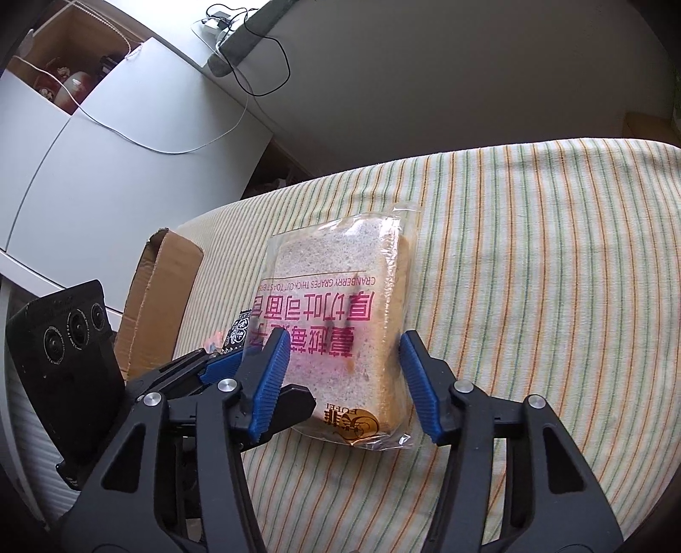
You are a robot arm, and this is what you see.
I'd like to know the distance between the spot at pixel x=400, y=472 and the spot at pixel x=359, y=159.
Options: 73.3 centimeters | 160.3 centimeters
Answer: 73.3 centimeters
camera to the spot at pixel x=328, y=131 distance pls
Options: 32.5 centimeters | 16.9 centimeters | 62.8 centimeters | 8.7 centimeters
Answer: 62.8 centimeters
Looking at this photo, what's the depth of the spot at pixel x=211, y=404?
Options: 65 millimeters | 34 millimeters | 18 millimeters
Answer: 65 millimeters
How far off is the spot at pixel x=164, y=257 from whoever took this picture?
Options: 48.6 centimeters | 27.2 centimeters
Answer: 27.2 centimeters
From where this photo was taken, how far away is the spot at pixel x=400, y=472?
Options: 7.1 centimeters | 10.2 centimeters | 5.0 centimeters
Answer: 10.2 centimeters
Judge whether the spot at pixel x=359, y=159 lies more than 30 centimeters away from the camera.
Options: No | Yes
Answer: Yes
